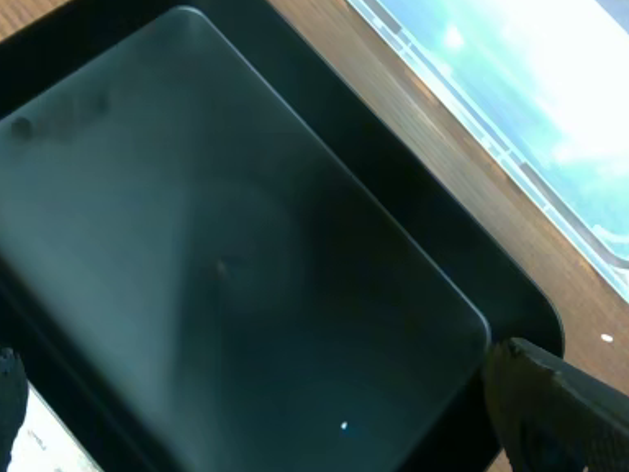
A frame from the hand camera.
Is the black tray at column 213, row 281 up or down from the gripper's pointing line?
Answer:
Move down.
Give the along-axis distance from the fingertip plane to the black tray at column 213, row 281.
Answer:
It's 136 millimetres.
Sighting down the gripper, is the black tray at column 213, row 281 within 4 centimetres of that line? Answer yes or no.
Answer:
No
